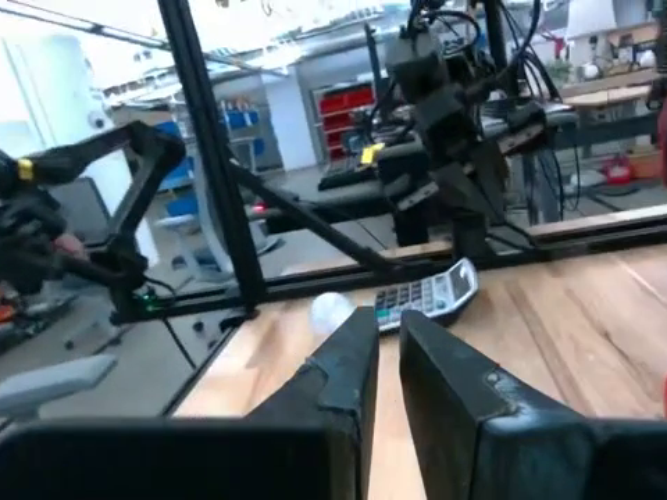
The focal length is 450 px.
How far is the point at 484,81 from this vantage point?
53.8cm

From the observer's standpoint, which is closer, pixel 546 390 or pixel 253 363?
pixel 546 390

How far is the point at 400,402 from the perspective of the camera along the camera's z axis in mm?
422

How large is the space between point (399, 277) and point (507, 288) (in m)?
0.176

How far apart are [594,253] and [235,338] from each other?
0.540 m

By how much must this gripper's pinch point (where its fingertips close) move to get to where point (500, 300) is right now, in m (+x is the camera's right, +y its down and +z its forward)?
(0.203, 0.046, 0.463)

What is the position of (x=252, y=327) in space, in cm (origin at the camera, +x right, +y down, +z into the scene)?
(-12.2, 11.7, 68.1)

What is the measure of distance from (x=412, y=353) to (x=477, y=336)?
44.0 centimetres

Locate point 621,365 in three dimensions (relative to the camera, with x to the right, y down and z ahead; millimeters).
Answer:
(260, 105, 394)

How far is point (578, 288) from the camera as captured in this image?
0.557 m

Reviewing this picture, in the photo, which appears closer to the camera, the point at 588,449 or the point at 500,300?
the point at 588,449

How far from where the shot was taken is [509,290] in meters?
0.593

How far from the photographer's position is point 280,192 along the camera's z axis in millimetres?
728

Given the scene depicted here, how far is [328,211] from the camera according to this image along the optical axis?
3.318 ft

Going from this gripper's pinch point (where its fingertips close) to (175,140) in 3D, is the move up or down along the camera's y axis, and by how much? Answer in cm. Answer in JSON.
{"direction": "up", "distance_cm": 20.5}

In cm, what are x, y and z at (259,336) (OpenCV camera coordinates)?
(-10.5, 12.4, 64.1)

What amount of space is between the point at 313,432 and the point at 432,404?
0.170 ft

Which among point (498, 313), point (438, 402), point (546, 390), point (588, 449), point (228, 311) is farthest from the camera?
point (228, 311)

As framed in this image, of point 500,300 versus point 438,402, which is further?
point 500,300

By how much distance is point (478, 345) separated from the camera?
482 millimetres

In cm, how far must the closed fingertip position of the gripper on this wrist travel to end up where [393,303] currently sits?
49.6

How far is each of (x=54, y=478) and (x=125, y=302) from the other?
32.21 inches

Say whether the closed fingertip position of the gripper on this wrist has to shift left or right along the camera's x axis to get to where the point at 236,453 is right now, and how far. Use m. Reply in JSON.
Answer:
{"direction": "left", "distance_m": 0.021}

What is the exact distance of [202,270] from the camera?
2489 millimetres

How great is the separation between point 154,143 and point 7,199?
0.230 m

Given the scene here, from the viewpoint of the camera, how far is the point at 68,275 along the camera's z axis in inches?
26.88

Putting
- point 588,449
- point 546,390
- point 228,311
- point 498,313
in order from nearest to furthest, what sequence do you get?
point 588,449, point 546,390, point 498,313, point 228,311
